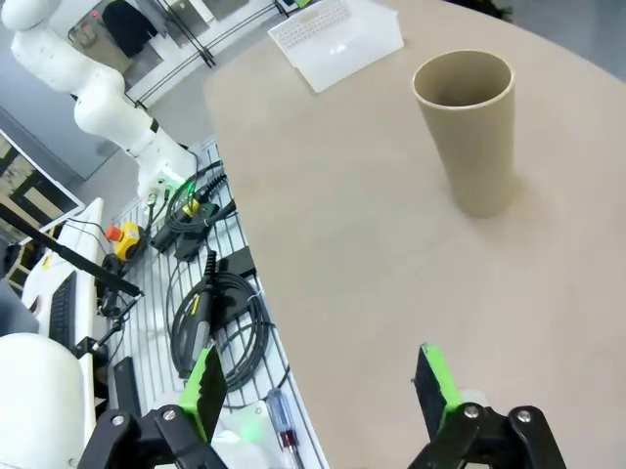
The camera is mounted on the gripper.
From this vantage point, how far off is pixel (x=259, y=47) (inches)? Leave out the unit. 34.0
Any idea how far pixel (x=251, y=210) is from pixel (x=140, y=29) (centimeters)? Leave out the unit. 355.1
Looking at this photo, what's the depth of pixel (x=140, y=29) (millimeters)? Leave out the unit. 2809
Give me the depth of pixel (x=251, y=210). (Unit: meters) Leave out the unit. 0.517
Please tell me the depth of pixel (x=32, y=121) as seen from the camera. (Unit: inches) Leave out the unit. 110.7
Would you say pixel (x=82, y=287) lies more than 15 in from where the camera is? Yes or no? yes
